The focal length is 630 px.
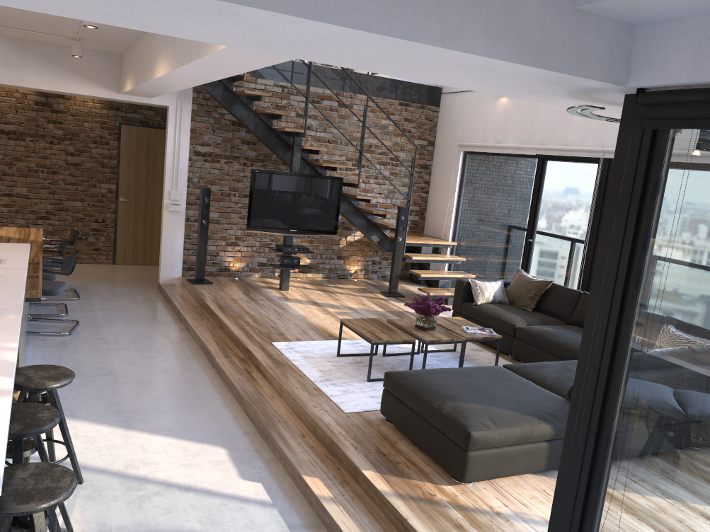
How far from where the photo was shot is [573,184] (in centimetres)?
718

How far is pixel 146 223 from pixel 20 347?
6120 millimetres

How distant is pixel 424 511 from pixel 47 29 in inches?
223

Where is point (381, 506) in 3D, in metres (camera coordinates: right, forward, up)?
(0.14, 3.36, -1.30)

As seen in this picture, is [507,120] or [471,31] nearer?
[471,31]

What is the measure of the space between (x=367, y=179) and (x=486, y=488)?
6.23 metres

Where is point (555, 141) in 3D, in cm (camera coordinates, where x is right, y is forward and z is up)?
(233, 733, 145)

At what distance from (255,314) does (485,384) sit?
3270 mm

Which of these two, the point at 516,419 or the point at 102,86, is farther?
the point at 102,86

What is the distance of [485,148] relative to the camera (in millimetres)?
8475

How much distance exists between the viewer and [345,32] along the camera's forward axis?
1.60 metres

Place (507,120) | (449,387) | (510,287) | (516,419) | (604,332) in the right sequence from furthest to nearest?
(507,120)
(510,287)
(449,387)
(516,419)
(604,332)

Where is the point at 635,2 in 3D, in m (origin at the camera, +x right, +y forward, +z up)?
(0.76, 1.71, 0.71)

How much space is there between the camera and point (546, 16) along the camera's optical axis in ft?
5.87

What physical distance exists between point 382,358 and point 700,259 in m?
3.96

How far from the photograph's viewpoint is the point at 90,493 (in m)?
3.42

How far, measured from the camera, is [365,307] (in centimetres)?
765

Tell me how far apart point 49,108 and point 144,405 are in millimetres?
5917

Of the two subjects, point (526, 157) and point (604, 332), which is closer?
point (604, 332)

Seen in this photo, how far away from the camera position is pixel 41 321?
6369 mm

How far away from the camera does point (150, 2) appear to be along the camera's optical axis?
4.90 ft

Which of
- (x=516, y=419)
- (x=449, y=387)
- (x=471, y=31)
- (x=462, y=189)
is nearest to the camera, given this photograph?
(x=471, y=31)

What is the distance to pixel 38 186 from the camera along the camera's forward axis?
8.92 meters
